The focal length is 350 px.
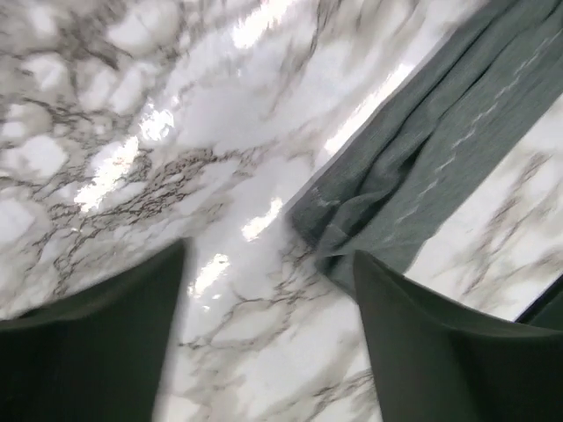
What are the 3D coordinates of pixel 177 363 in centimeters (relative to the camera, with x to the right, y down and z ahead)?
(-7.5, 10.5, 24.1)

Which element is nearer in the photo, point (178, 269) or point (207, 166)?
point (178, 269)

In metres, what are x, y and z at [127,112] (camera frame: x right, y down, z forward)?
(-0.087, -0.058, 0.191)

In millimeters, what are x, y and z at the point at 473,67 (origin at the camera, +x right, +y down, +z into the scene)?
(122, -95, 218)

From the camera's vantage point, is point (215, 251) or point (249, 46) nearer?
point (249, 46)

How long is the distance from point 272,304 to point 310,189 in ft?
0.285

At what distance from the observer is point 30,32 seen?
0.171 m

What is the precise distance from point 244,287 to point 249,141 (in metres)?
0.099

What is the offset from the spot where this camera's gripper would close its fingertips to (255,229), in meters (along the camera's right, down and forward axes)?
(-0.012, -0.009, 0.079)

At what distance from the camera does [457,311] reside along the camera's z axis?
8.3 cm

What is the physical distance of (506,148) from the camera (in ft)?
0.792

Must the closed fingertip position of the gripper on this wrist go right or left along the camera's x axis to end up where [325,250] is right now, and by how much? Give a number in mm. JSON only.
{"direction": "right", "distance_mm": 33}

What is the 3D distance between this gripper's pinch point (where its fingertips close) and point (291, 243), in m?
0.089

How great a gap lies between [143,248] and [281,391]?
15.6 centimetres

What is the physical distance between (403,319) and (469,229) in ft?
0.725

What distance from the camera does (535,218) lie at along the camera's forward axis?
28.8 cm

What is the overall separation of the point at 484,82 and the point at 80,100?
24.4 cm

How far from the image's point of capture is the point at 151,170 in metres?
0.202

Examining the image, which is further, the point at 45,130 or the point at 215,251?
the point at 215,251

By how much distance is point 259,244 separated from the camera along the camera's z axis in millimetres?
232

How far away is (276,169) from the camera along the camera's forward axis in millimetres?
221

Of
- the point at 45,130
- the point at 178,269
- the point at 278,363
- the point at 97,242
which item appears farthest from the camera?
the point at 278,363

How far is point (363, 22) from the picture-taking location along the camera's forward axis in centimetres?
21.0

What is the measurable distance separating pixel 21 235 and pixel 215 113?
0.428ft

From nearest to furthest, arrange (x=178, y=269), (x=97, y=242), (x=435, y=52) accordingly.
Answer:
1. (x=178, y=269)
2. (x=97, y=242)
3. (x=435, y=52)

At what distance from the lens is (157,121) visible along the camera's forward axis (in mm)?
196

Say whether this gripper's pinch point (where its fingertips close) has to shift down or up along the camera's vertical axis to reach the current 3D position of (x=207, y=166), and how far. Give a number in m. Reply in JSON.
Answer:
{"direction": "up", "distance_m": 0.048}
